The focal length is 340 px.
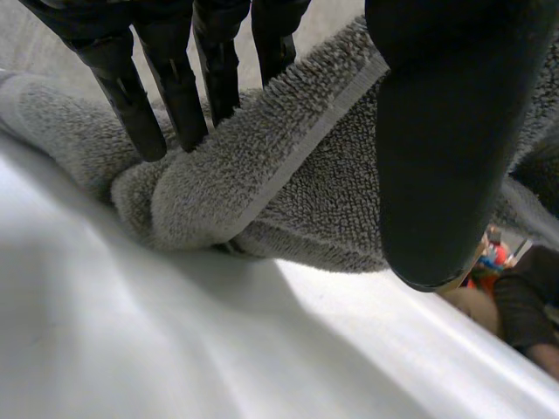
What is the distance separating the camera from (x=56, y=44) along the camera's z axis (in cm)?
52.6

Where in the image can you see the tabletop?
(131, 332)

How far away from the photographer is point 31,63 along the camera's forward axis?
519mm

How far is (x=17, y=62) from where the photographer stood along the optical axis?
0.509m

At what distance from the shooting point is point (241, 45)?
2.237 ft

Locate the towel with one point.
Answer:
(288, 184)

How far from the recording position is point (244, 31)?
2.204ft

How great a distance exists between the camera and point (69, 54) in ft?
1.774
